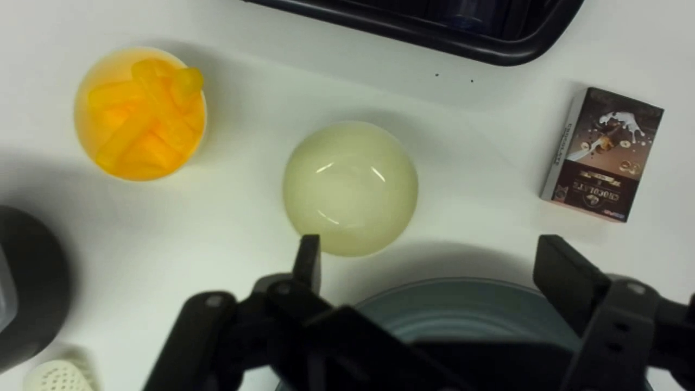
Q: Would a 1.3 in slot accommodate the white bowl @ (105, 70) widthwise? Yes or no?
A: No
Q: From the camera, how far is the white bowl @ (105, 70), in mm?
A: Roughly 241 mm from the viewpoint.
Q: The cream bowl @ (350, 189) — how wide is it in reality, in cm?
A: 9.4 cm wide.
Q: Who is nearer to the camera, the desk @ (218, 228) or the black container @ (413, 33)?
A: Looks like the black container.
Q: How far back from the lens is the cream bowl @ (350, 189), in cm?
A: It's roughly 28.0 cm from the lens.
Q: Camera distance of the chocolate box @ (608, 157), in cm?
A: It's 25.1 cm away.
